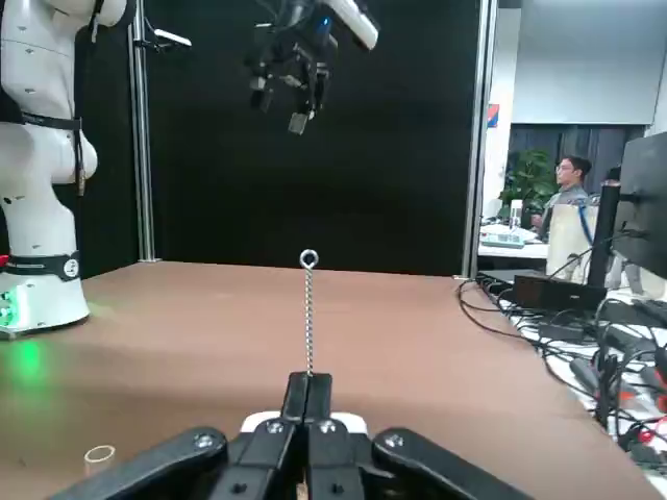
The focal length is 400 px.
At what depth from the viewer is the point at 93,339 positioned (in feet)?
2.513

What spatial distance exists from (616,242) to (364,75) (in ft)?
2.939

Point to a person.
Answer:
(568,182)

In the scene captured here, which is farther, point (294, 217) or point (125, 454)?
point (294, 217)

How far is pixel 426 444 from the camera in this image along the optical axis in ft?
0.335

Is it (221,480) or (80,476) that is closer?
(221,480)

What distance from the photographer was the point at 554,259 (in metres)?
1.480

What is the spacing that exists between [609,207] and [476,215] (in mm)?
382

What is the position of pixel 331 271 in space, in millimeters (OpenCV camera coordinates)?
(-10, 68, 1412)

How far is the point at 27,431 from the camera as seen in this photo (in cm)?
48.9

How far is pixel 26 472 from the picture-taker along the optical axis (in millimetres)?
421

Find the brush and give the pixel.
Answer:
(307, 313)

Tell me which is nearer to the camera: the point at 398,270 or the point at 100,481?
the point at 100,481

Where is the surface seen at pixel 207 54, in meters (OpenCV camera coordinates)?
(-0.432, -0.671, 1.364)

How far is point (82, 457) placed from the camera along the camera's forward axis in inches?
17.61

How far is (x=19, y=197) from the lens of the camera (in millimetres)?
739

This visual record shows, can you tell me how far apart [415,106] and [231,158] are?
2.124 feet

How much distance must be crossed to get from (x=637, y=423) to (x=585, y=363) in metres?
0.155

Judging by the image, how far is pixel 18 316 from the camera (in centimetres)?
76.6
